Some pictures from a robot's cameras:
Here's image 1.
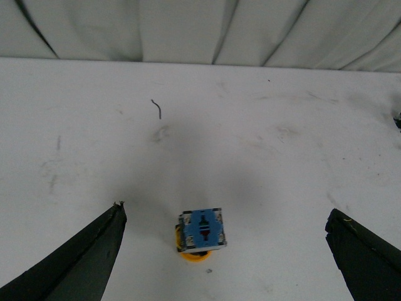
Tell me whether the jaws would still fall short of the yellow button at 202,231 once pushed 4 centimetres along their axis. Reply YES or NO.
YES

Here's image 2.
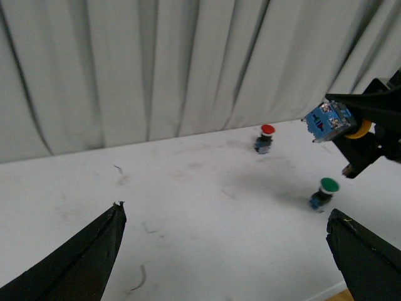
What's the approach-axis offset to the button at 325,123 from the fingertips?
approximately 14 centimetres

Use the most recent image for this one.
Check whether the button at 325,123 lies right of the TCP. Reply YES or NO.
YES

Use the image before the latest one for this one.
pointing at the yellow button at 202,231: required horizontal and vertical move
left 1 centimetre / down 8 centimetres

